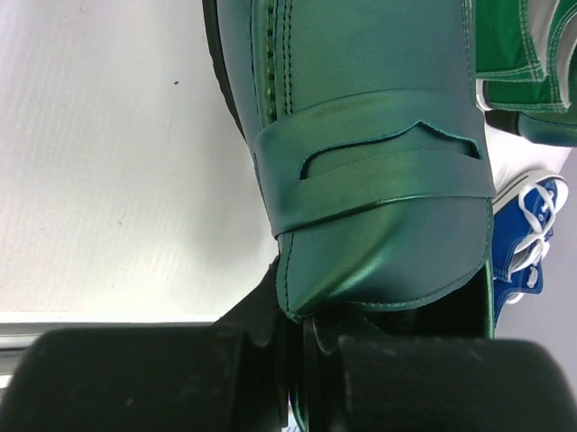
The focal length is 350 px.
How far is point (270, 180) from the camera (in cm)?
9.9
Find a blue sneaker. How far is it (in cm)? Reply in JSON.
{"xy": [526, 207], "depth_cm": 46.2}
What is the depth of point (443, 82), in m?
0.098
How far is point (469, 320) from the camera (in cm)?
12.2
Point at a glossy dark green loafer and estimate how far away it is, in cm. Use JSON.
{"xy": [349, 94], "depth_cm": 9.2}
